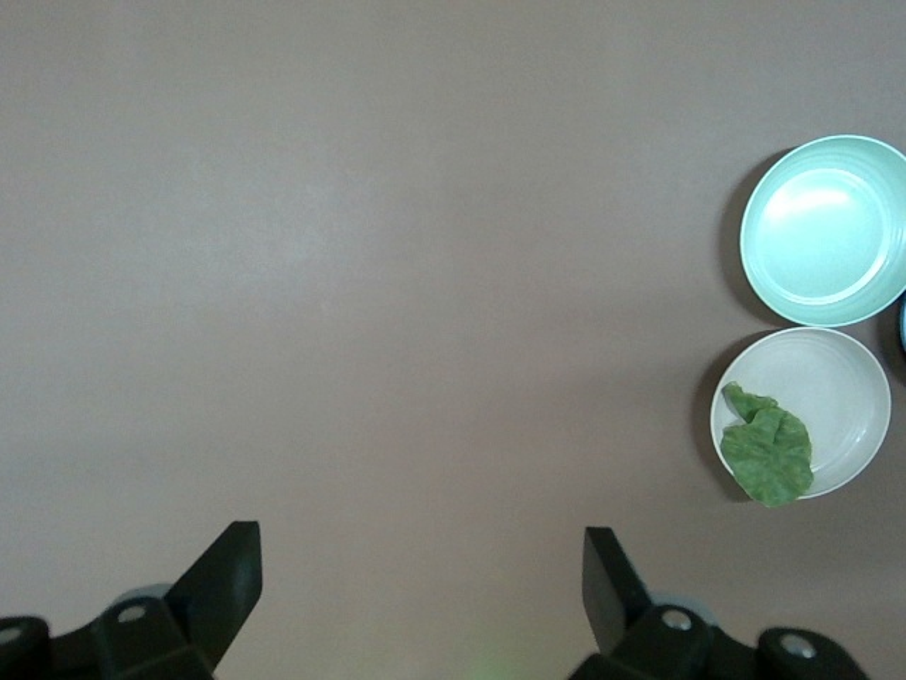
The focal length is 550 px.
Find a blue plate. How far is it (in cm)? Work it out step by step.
Pixel: (823, 237)
Opposite edges: (823, 138), (823, 325)
Size in the image = 325 - 138 = 187 px
Real size ≈ 19.5 cm
Depth = focal length × real size / size in the image = 550 × 19.5 / 187 = 57.4 cm
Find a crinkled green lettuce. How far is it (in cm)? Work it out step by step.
Pixel: (766, 449)
Opposite edges: (761, 397), (770, 506)
Size in the image = √((770 - 761)² + (506 - 397)²) = 109 px
Real size ≈ 12.2 cm
Depth = focal length × real size / size in the image = 550 × 12.2 / 109 = 61.6 cm
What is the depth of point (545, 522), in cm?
65.0
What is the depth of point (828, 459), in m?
0.627
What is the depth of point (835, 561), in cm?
65.4
